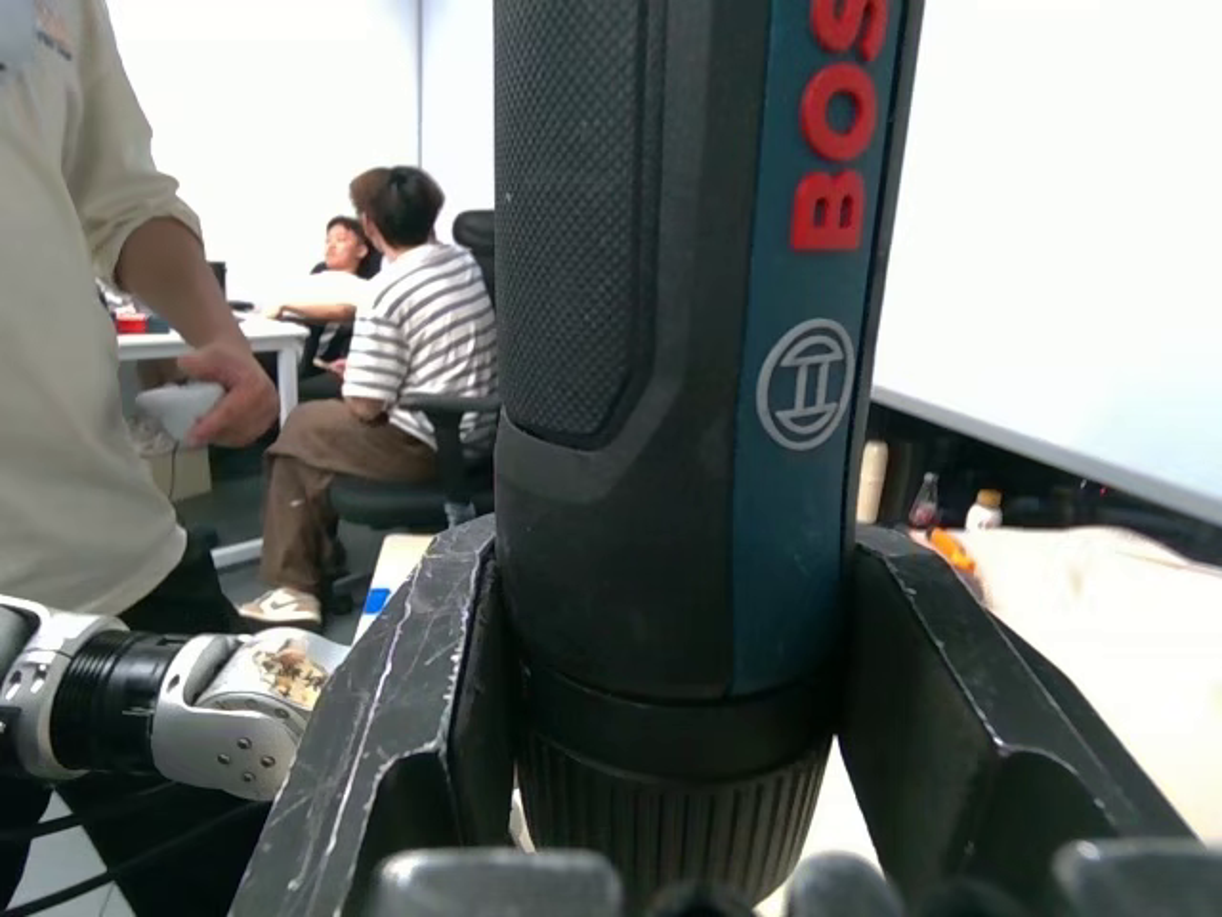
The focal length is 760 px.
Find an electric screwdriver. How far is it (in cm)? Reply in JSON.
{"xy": [697, 151], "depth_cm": 5.7}
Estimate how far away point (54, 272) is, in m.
0.589
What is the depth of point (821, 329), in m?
0.064
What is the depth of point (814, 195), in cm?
6.0
